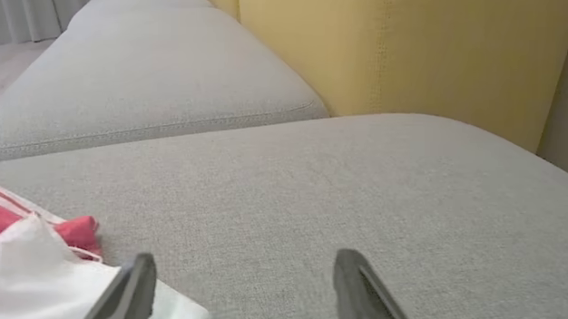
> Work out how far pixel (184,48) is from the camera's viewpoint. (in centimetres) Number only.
92.4
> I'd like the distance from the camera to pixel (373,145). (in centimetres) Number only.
43.0
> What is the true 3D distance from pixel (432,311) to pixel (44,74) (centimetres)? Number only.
80.0
